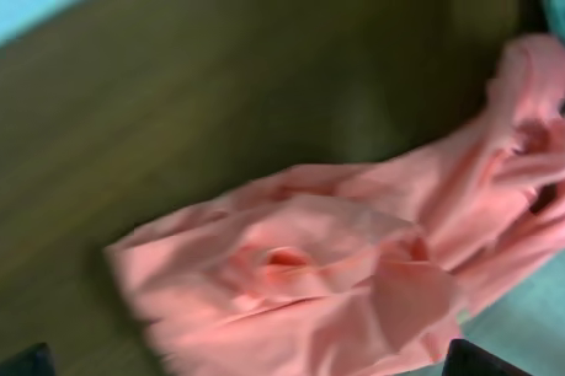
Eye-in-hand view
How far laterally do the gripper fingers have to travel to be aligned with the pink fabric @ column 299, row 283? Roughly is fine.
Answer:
Right 2 cm.
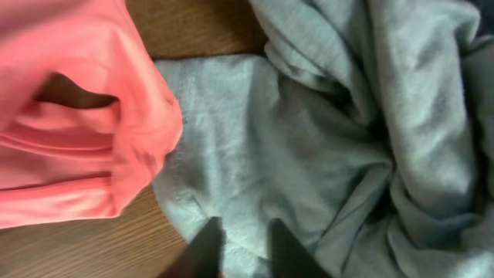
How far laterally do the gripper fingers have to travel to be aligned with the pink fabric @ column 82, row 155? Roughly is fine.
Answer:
Left 7 cm.
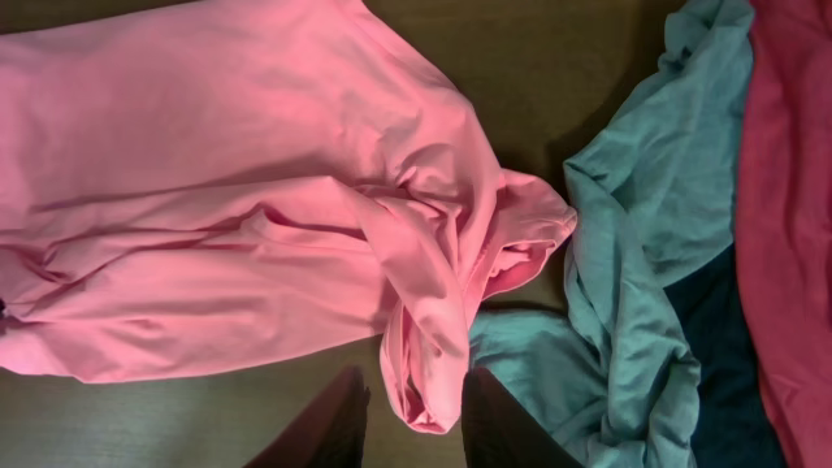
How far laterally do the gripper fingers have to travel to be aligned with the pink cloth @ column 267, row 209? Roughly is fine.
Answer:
Left 12 cm.
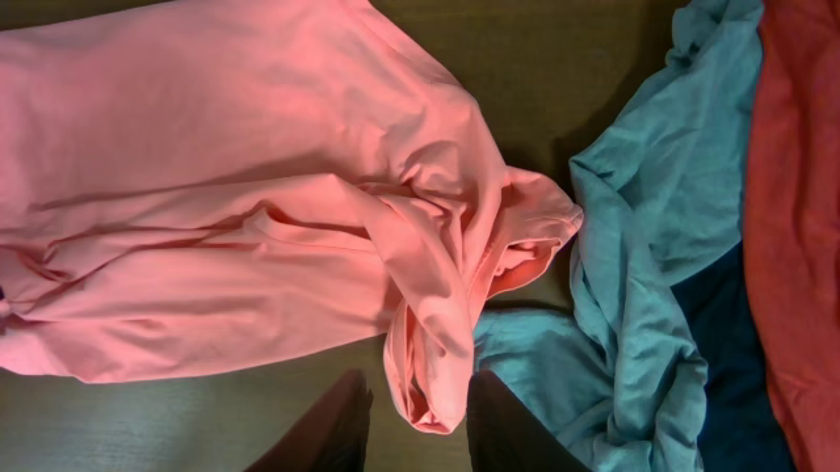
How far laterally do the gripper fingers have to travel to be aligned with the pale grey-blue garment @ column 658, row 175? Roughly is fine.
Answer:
Right 17 cm.
